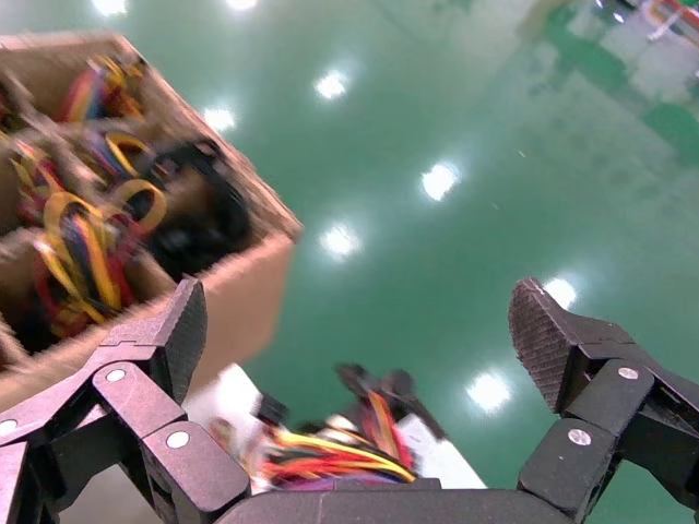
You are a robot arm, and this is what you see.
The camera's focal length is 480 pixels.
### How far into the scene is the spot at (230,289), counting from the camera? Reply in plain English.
329 millimetres or so.

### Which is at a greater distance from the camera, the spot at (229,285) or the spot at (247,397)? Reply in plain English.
That's the spot at (247,397).

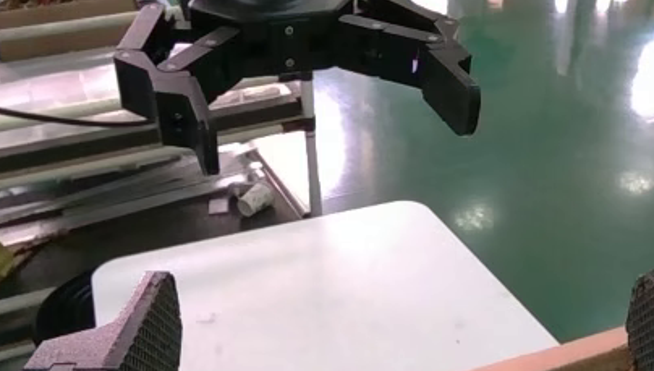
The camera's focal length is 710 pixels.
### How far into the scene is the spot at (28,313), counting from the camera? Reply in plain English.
1466 millimetres or so.

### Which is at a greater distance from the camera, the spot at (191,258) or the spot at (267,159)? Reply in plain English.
That's the spot at (267,159).

